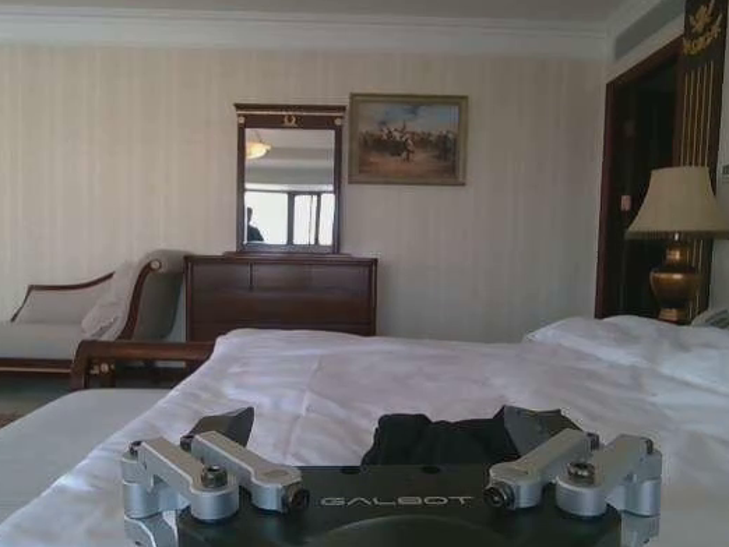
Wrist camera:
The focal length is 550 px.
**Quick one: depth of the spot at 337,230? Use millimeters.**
About 3673mm

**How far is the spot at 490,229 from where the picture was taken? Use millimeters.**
About 3765mm

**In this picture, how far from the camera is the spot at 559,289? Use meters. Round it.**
About 3.79m

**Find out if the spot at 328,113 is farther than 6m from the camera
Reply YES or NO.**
NO

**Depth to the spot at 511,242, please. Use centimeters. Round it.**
About 377cm

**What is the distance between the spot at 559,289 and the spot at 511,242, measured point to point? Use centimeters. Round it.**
About 46cm

